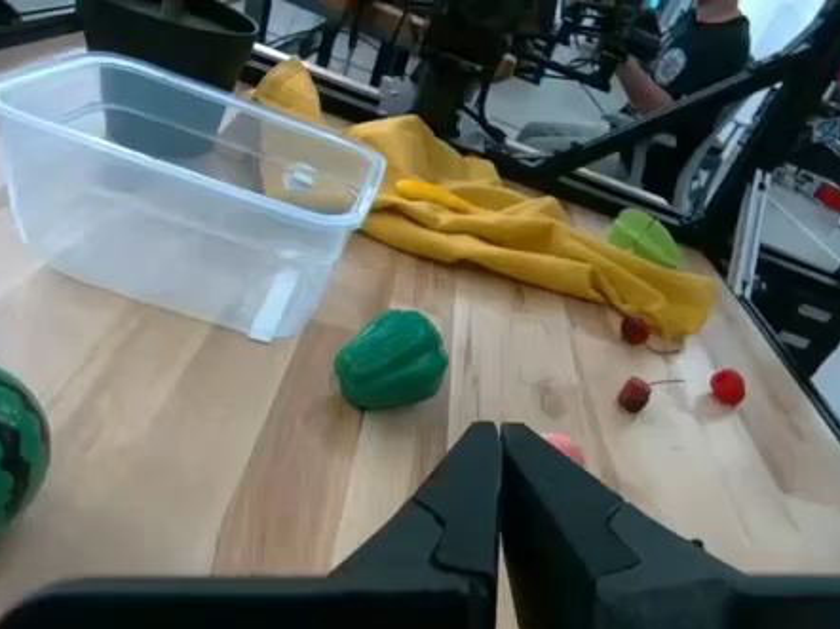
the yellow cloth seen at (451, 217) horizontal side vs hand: left
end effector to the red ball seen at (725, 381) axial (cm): 33.7
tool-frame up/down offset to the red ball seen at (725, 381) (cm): 12.8 down
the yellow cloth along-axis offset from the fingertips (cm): 41.7
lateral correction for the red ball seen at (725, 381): right
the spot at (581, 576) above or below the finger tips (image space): below
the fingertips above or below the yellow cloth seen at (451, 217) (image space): below
